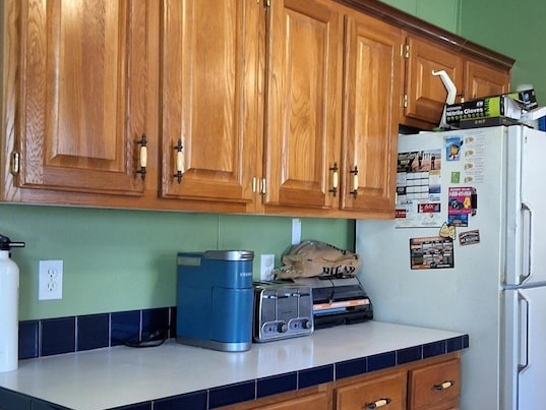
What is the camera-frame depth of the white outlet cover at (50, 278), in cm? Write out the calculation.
Edge pixels: (50, 259), (50, 300)
True size across the view ~ 11.9 cm
Size in pixels = 300 - 259 = 41 px
Focal length ~ 670 px
Depth = focal length * true size / size in pixels = 670 * 11.9 / 41 = 194.5 cm
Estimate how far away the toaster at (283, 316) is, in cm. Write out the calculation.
Edge pixels: (253, 312), (312, 312)
True size across the view ~ 20.9 cm
Size in pixels = 312 - 253 = 59 px
Depth = focal length * true size / size in pixels = 670 * 20.9 / 59 = 237.3 cm
